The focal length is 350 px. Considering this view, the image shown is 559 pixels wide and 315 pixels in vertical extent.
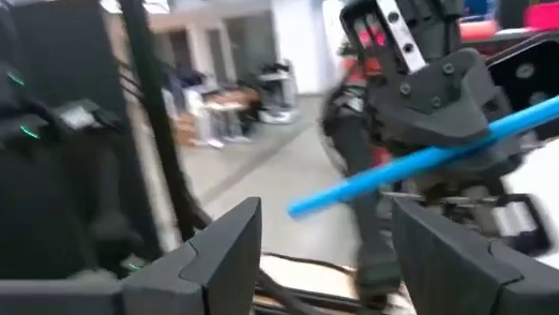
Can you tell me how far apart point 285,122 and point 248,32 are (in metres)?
1.61

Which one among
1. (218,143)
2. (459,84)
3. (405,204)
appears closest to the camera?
(405,204)

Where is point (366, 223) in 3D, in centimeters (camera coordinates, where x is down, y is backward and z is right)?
(11.0, -57.2, 14.6)

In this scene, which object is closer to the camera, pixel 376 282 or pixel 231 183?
pixel 376 282

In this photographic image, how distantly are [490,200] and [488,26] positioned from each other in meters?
1.93

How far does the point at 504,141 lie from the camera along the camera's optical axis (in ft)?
0.59

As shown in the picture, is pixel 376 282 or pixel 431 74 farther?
pixel 376 282

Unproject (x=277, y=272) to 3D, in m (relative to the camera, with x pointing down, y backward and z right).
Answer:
(0.264, -0.796, -0.003)

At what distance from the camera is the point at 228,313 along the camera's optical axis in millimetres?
72

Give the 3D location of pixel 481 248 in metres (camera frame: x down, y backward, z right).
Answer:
(0.019, -0.069, 0.041)

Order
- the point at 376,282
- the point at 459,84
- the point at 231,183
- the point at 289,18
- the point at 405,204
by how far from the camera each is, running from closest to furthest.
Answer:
the point at 405,204
the point at 459,84
the point at 376,282
the point at 231,183
the point at 289,18

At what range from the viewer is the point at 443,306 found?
0.245 feet

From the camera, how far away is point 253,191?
322.1 centimetres

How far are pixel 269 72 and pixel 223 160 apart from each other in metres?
1.98

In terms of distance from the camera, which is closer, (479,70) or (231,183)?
(479,70)

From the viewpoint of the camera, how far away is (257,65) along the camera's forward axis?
5719 millimetres

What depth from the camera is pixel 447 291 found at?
0.07m

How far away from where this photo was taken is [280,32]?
5.53 meters

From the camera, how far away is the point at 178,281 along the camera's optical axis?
58 mm

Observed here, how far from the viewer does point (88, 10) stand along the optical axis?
5.139 feet

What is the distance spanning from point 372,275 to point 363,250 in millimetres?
41

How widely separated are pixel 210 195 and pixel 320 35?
11.296 ft

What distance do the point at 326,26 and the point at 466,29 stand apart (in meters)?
3.93
